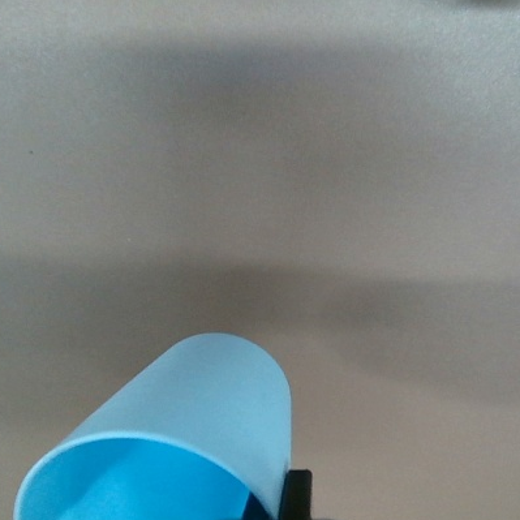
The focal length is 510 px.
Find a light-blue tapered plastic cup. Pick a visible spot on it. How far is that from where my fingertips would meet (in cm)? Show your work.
Where the fingertips would meet: at (284, 493), depth ≈ 16.4 cm
Light-blue tapered plastic cup: at (167, 463), depth ≈ 20.6 cm
Ahead = object depth - fingertip depth = 20.6 - 16.4 = 4.2 cm
Right of the fingertips ≈ -5.1 cm
Down from the fingertips ≈ 0.3 cm
Straight-line distance = √(ahead² + right² + down²) = √(4.2² + (-5.1)² + 0.3²) = 6.6 cm
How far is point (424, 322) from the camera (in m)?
0.278
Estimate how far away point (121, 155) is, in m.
0.256
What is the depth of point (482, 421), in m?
0.303
